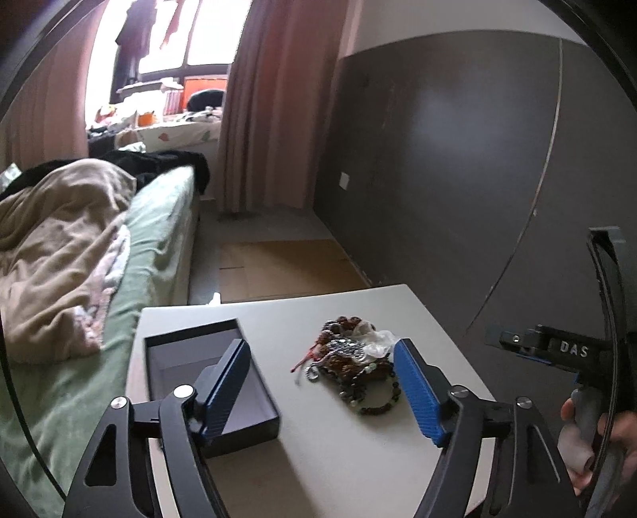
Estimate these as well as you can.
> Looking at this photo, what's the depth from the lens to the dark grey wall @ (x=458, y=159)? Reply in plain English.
The distance from the camera to the dark grey wall @ (x=458, y=159) is 62.0 cm.
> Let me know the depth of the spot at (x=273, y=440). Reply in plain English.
The camera is separated from the spot at (x=273, y=440) by 19.3 cm.
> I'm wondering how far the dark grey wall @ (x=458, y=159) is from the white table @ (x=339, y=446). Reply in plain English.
The 3D distance between the white table @ (x=339, y=446) and the dark grey wall @ (x=458, y=159) comes to 79.8 cm.
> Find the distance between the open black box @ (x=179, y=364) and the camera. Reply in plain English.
The open black box @ (x=179, y=364) is at a depth of 22.9 cm.
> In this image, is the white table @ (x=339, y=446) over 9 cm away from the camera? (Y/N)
Y.
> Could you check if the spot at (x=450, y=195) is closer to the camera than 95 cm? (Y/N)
Y.
